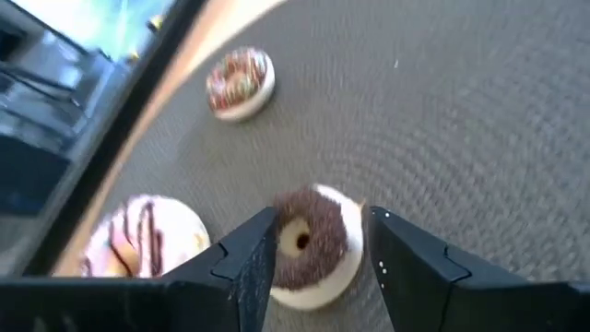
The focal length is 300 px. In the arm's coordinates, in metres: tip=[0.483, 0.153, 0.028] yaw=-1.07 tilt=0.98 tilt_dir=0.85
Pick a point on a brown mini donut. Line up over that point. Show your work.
Brown mini donut: pixel (309, 242)
Where the gripper would land: (337, 229)
Offset right in the picture: about -0.012 m
Offset up in the picture: about -0.004 m
Picture right, in the arm's axes = (cos(yaw), sin(yaw)) = (cos(-1.07), sin(-1.07)) = (0.480, -0.877)
Picture up, in the arm's axes = (-sin(yaw), cos(yaw)) = (0.877, 0.480)
Move = offset right * picture right + offset up * picture up = -0.012 * (0.480, -0.877) + (-0.004) * (0.877, 0.480) = (-0.009, 0.009) m
Target = tip + move = (0.483, 0.153) + (-0.009, 0.009) = (0.474, 0.162) m
Length of the move = sqrt((-0.009)^2 + 0.009^2) = 0.013 m
Lined up already (within 0.02 m)? 0.013 < 0.02, so yes
